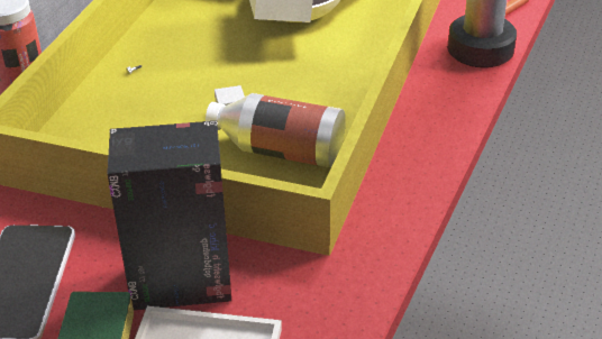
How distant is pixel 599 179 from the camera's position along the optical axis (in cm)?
244.4

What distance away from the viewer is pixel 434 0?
133.3 cm

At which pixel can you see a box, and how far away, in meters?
(170,213), 0.860 meters

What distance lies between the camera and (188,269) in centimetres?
90.5

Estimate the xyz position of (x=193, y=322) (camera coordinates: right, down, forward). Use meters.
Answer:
(-0.101, 0.144, 0.914)

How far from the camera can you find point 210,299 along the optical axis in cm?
93.2

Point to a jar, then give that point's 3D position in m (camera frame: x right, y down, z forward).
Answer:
[9,36], at (-0.332, -0.152, 1.114)

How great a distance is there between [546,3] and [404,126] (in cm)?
36.1

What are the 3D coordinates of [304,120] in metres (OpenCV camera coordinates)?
(0.004, -0.053, 1.056)

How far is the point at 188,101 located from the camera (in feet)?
3.921

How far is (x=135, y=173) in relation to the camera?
82.7 centimetres

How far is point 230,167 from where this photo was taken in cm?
109.4

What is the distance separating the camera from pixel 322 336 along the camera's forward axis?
2.963 feet

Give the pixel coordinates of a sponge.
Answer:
(93, 338)
